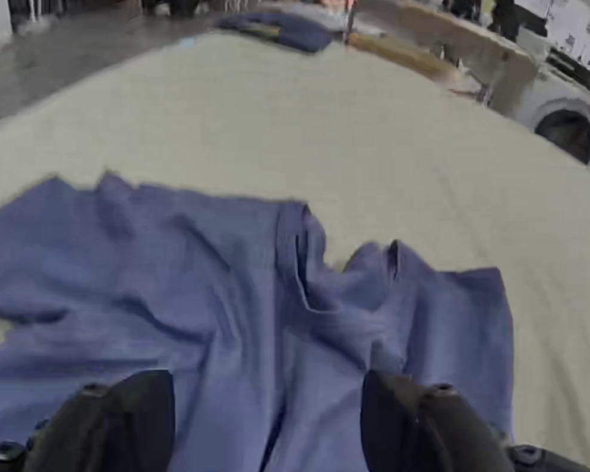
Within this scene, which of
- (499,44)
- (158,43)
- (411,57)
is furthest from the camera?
(158,43)

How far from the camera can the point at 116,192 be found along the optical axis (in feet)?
0.943

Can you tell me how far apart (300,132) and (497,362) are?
1.192 ft

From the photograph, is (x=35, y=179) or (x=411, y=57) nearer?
(x=35, y=179)

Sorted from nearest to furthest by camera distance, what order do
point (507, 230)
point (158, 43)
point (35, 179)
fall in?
point (35, 179), point (507, 230), point (158, 43)

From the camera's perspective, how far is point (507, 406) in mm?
228

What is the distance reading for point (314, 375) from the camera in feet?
0.744

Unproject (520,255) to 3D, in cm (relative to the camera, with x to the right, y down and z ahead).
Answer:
(29.5, 2.8, 38.4)

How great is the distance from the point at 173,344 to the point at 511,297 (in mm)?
342

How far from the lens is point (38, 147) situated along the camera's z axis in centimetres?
31.9

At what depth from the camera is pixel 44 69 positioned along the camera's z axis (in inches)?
68.42

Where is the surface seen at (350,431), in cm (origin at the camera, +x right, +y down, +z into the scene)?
(4.0, 13.5, 20.8)

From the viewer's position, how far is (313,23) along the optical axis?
85.2 centimetres

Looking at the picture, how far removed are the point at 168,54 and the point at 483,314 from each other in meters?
0.658

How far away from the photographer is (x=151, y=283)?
0.240m

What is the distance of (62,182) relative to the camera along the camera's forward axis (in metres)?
0.280

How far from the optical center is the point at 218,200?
314mm

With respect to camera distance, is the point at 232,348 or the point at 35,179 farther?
the point at 35,179

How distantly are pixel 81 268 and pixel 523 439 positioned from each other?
0.398 m

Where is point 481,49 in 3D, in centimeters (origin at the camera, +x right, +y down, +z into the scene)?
(85.3, -81.3, 122.3)

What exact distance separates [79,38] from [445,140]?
3.057 metres

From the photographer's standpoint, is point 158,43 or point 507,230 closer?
point 507,230

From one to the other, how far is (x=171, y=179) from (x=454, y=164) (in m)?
0.426
